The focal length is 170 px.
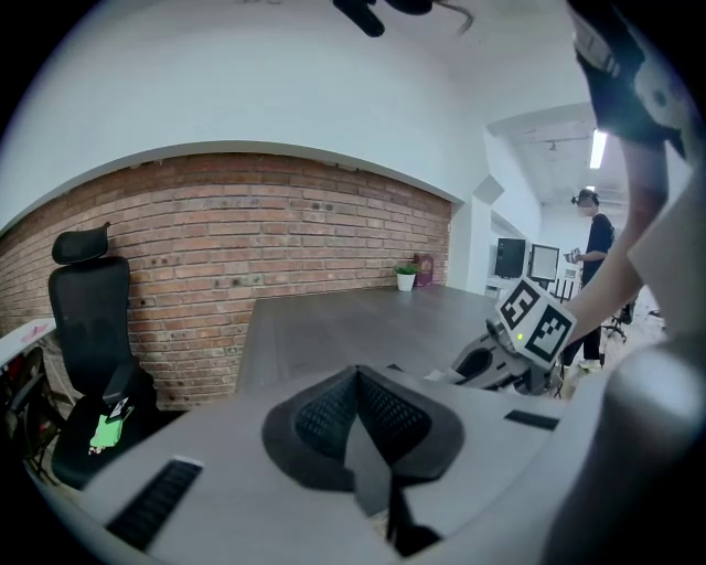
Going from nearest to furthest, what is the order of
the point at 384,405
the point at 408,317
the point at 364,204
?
the point at 384,405, the point at 408,317, the point at 364,204

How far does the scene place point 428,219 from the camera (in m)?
1.128

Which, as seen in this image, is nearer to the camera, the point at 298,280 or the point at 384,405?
the point at 384,405

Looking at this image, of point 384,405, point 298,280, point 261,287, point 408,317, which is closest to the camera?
point 384,405

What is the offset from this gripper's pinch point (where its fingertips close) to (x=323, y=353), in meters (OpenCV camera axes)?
(-0.075, 0.112, 0.253)

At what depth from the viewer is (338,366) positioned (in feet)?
1.045

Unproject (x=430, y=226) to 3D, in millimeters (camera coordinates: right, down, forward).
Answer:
(585, -418, 1152)

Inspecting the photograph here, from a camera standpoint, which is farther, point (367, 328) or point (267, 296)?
point (267, 296)

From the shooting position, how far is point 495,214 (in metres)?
1.371

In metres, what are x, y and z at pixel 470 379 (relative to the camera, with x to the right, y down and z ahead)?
(0.158, 0.131, 0.178)

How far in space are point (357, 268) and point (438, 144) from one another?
3.293ft

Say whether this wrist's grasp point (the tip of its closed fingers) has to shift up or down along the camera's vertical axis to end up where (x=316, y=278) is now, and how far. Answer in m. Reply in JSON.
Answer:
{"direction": "up", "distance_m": 0.072}

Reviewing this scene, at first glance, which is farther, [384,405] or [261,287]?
[261,287]

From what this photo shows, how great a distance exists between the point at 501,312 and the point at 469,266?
3.985 ft

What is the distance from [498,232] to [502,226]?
188 mm

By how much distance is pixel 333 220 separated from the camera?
83.0 cm

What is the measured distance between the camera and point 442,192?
3.232 ft

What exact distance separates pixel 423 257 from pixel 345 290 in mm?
554

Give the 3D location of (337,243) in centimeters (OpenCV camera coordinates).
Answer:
(-8.4, -20.6, 86.2)

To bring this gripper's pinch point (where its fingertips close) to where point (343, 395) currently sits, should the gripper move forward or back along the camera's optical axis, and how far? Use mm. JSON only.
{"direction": "back", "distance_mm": 27}

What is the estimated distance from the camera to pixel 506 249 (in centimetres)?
149.9

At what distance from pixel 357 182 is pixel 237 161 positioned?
61.8 cm

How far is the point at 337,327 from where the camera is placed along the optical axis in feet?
1.629

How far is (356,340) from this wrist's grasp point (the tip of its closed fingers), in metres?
0.330

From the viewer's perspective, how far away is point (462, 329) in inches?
18.67

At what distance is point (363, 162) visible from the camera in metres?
0.709

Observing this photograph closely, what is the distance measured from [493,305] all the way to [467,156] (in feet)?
3.835
